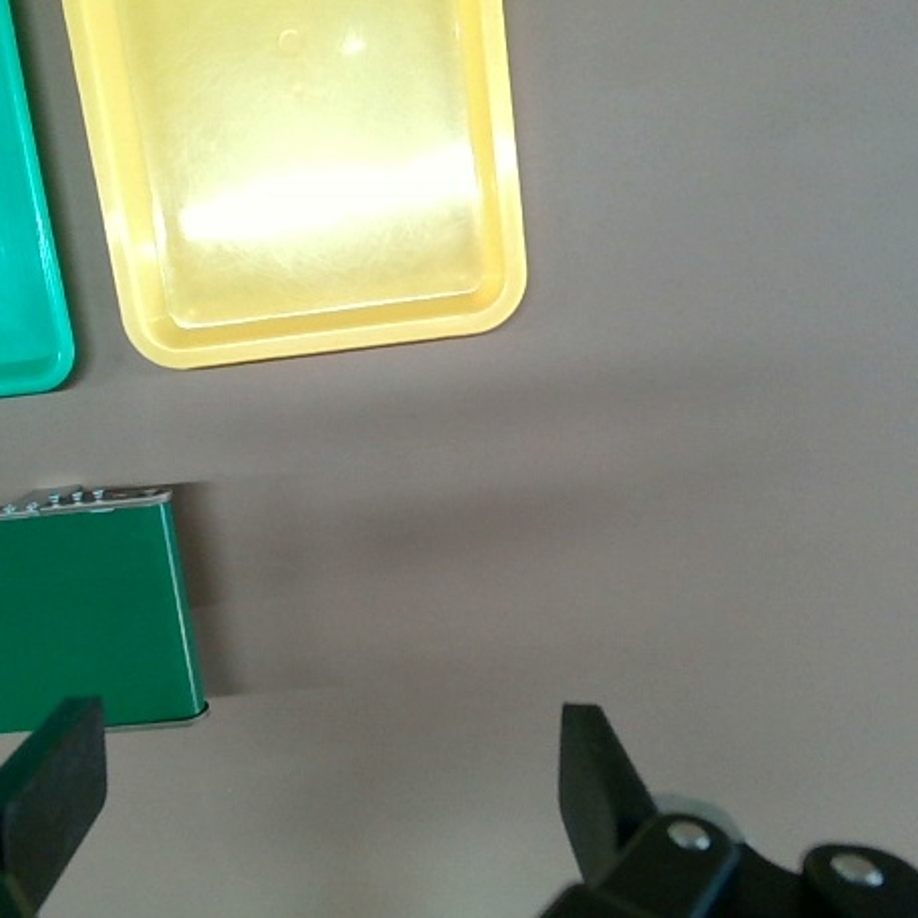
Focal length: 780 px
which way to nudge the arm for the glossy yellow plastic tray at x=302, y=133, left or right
left
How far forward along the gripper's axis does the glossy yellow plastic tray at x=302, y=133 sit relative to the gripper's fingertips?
0.372 m
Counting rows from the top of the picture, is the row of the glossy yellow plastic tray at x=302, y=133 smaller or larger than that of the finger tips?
smaller
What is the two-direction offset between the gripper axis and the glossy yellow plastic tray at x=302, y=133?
left: 0.044 m, up: 0.219 m
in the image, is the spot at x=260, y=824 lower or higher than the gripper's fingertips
lower
